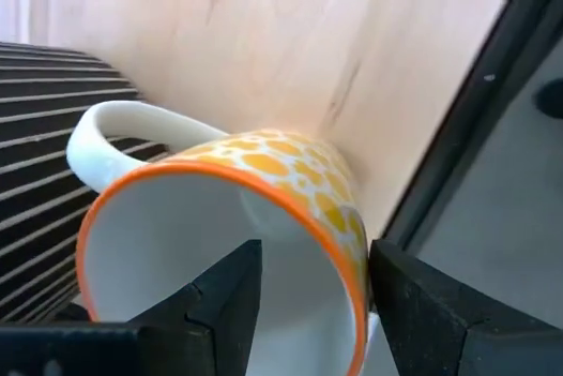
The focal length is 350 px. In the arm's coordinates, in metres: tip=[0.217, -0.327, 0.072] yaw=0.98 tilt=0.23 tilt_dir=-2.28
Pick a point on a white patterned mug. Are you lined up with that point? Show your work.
White patterned mug: pixel (255, 183)
Going straight down, the gripper lands at: (342, 184)
Offset right in the picture ≈ -0.012 m
Offset up in the picture ≈ 0.030 m
Picture right, in the arm's axes = (cos(yaw), sin(yaw)) = (cos(0.98), sin(0.98)) = (0.557, 0.830)
Picture up, in the arm's axes = (-sin(yaw), cos(yaw)) = (-0.830, 0.557)
Move = offset right × picture right + offset up × picture up = -0.012 × (0.557, 0.830) + 0.030 × (-0.830, 0.557) = (-0.032, 0.007) m
New position = tip + move = (0.217, -0.327) + (-0.032, 0.007) = (0.185, -0.320) m
Distance to move = √((-0.032)² + 0.007²) = 0.033 m
Lined up (within 0.02 m)? 0.033 ≥ 0.02, so no
